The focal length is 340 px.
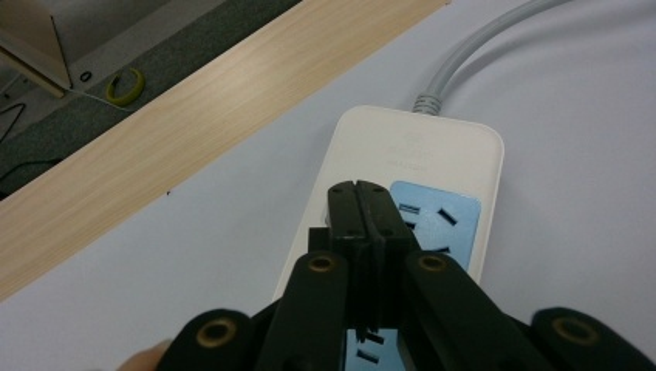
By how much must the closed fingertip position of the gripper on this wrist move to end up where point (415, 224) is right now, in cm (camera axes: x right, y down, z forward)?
(2.3, 0.9, 1.5)

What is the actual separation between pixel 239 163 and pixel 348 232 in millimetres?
128

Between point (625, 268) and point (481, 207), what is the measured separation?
68 millimetres

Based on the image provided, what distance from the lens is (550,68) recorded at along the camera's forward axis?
17.5 centimetres

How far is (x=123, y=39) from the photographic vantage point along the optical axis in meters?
1.386

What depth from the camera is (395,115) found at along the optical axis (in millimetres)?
149

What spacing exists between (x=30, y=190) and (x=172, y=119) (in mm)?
123

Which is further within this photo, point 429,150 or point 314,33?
point 314,33

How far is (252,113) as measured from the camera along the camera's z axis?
0.234 metres

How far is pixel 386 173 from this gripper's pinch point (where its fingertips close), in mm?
32

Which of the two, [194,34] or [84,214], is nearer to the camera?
[84,214]

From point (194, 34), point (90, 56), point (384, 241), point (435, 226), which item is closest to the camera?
point (384, 241)

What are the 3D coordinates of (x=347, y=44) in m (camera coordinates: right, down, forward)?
(0.015, -0.101, 0.240)

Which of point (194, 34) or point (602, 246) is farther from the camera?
point (194, 34)

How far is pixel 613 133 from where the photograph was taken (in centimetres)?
15.6

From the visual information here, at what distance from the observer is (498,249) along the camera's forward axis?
147 millimetres

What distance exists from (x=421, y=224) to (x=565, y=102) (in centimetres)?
10.8

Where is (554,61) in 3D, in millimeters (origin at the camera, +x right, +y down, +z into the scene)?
(121, -66, 176)

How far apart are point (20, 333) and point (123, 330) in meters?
0.064

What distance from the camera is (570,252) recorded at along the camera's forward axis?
140mm

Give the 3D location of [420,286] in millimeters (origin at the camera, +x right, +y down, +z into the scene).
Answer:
(18, 20, 64)

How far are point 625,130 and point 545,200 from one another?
0.052m

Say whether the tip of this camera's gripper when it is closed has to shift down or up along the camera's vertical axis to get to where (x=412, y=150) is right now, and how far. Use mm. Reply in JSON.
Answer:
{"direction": "up", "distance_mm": 21}

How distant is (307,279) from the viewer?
0.067 meters

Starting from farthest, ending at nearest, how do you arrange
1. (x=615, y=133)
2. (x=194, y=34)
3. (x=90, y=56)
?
(x=90, y=56) → (x=194, y=34) → (x=615, y=133)

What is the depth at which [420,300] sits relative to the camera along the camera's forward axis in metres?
0.064

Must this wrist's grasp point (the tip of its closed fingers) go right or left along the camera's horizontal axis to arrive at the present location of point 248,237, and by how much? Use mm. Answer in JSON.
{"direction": "left", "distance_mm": 51}
